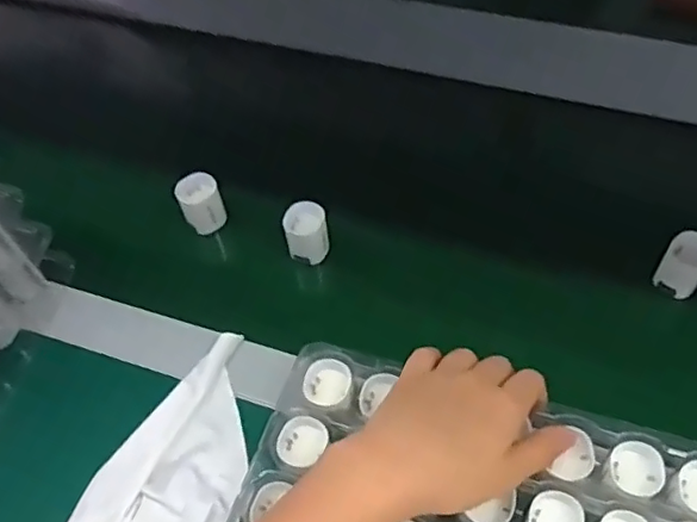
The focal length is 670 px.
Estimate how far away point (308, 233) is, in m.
0.474
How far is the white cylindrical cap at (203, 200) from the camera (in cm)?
50.9
